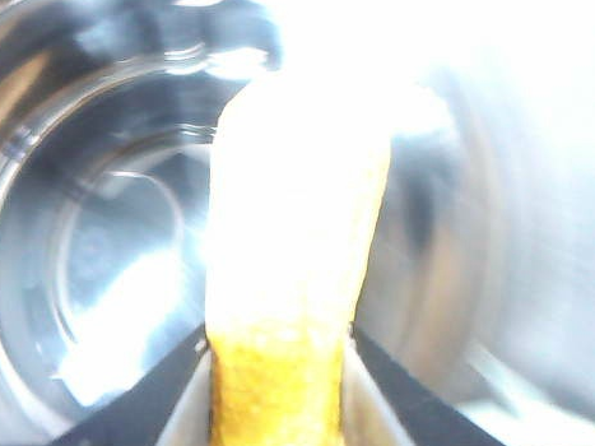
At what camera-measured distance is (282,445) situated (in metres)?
0.113

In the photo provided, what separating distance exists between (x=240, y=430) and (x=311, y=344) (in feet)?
0.075

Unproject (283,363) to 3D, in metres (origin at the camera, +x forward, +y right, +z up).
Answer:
(0.112, -0.003, -0.028)

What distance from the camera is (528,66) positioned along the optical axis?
34.6cm

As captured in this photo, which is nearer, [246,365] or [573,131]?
[246,365]

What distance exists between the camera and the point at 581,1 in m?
0.358

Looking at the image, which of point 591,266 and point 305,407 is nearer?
point 305,407

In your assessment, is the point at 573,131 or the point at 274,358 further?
the point at 573,131

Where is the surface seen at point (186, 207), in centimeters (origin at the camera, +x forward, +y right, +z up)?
(29.8, -5.8, 0.8)

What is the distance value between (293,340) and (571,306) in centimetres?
26.4

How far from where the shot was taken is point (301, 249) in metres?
0.110

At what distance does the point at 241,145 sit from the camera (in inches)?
4.36

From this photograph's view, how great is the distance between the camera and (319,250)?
0.110 meters

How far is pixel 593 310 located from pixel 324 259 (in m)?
0.272

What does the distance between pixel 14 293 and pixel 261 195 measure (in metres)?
0.210

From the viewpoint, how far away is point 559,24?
35.4 centimetres

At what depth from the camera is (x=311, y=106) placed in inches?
4.39

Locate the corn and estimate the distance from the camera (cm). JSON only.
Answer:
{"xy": [298, 307], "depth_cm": 11.1}
